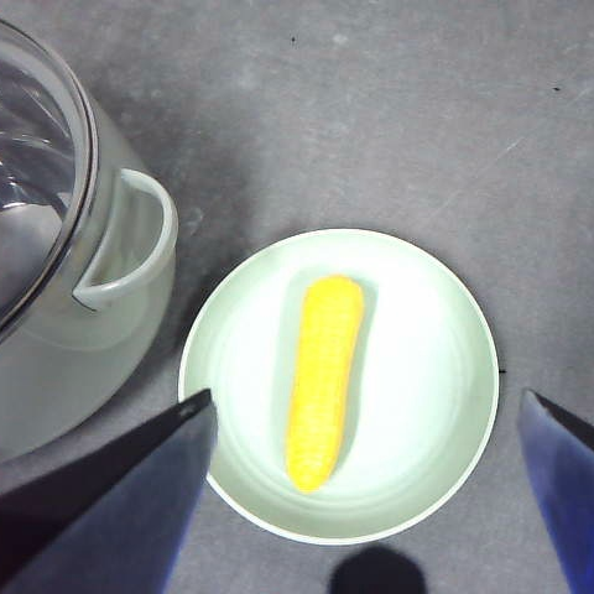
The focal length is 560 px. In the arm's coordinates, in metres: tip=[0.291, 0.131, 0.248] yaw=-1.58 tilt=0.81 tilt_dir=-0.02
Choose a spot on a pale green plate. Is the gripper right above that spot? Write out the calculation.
Pale green plate: pixel (423, 395)
Spot straight below the gripper: (357, 498)
Gap right in the image ≈ 0.042 m
Gap up in the image ≈ 0.065 m
Image right, in the arm's axes = (cos(yaw), sin(yaw)) = (cos(-1.58), sin(-1.58)) = (-0.009, -1.000)
Image up, in the arm's axes = (-sin(yaw), cos(yaw)) = (1.000, -0.009)
Move = gap right × image right + gap up × image up = 0.042 × (-0.009, -1.000) + 0.065 × (1.000, -0.009) = (0.065, -0.043) m
Target = tip + move = (0.291, 0.131) + (0.065, -0.043) = (0.356, 0.088) m
Length of the move = √(0.065² + (-0.043)²) = 0.078 m
Lined up (within 0.02 m)? 0.078 ≥ 0.02, so no
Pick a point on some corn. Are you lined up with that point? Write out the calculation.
Corn: pixel (332, 309)
Spot straight below the gripper: (357, 498)
Gap right in the image ≈ -0.019 m
Gap up in the image ≈ 0.109 m
Image right, in the arm's axes = (cos(yaw), sin(yaw)) = (cos(-1.58), sin(-1.58)) = (-0.009, -1.000)
Image up, in the arm's axes = (-sin(yaw), cos(yaw)) = (1.000, -0.009)
Move = gap right × image right + gap up × image up = -0.019 × (-0.009, -1.000) + 0.109 × (1.000, -0.009) = (0.109, 0.018) m
Target = tip + move = (0.291, 0.131) + (0.109, 0.018) = (0.400, 0.149) m
Length of the move = √(0.109² + 0.018²) = 0.110 m
Lined up (within 0.02 m)? 0.110 ≥ 0.02, so no
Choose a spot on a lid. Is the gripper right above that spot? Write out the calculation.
Lid: pixel (25, 111)
Spot straight below the gripper: (357, 498)
Gap right in the image ≈ -0.220 m
Gap up in the image ≈ 0.226 m
Image right, in the arm's axes = (cos(yaw), sin(yaw)) = (cos(-1.58), sin(-1.58)) = (-0.009, -1.000)
Image up, in the arm's axes = (-sin(yaw), cos(yaw)) = (1.000, -0.009)
Move = gap right × image right + gap up × image up = -0.220 × (-0.009, -1.000) + 0.226 × (1.000, -0.009) = (0.228, 0.218) m
Target = tip + move = (0.291, 0.131) + (0.228, 0.218) = (0.519, 0.349) m
Length of the move = √(0.228² + 0.218²) = 0.315 m
Lined up (within 0.02 m)? 0.315 ≥ 0.02, so no
